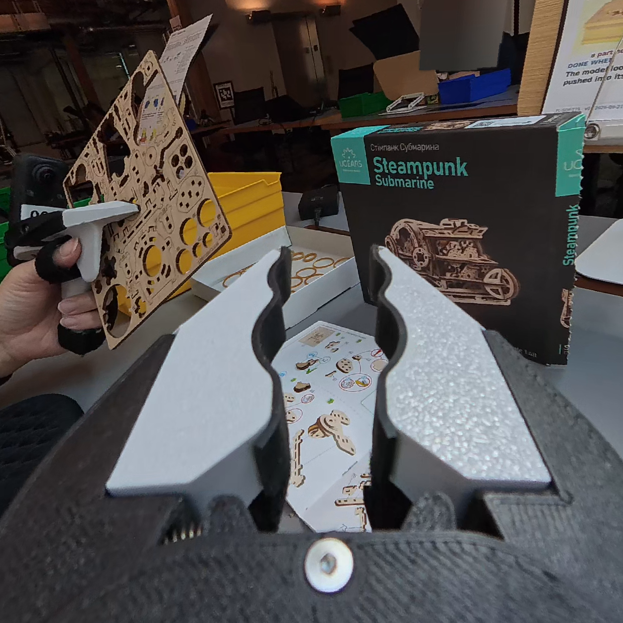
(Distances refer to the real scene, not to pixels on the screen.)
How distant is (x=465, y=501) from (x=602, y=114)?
0.36 meters

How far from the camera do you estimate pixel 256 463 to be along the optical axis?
0.07 meters

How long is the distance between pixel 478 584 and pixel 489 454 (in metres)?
0.02

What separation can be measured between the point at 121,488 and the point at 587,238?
520 millimetres

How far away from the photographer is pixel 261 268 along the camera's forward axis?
0.12 m

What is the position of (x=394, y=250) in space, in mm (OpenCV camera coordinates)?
(75, -56, 352)

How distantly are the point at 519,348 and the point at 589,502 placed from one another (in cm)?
27.0

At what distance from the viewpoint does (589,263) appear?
15.16 inches

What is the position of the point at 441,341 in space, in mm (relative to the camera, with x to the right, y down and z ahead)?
(30, 6, 90)

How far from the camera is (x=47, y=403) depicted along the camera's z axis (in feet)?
1.22

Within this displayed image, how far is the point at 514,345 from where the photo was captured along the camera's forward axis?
0.999ft

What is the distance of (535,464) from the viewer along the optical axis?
0.07 meters

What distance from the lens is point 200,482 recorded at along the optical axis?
6.7 centimetres

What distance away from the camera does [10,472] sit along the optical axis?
30.7cm

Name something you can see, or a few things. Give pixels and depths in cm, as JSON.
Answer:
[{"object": "instruction booklet", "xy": [323, 417], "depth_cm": 28.7}, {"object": "kit box", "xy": [459, 240], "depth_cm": 29.2}, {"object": "laser-cut plywood sheet", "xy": [151, 198], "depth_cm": 31.2}]
